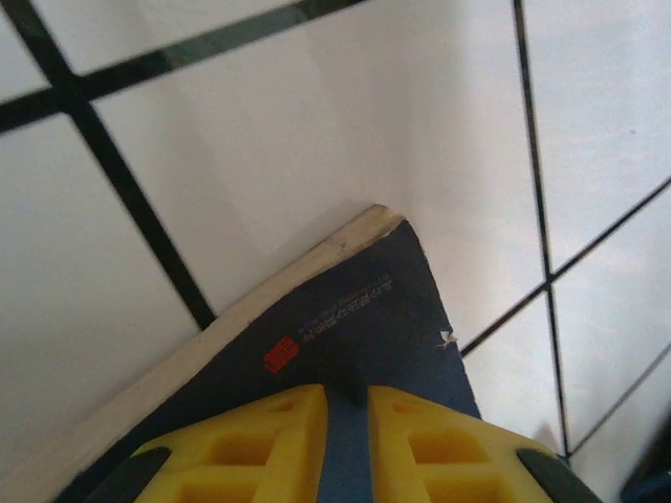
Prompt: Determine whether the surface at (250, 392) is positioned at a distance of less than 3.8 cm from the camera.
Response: no

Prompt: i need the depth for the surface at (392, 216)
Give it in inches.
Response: approx. 3.5 in

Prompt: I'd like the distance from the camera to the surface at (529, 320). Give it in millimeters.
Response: approx. 139 mm

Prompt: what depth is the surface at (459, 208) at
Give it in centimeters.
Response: approx. 10.8 cm

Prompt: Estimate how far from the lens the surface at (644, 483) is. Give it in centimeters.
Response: approx. 22.5 cm

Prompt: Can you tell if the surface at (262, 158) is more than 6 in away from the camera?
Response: no

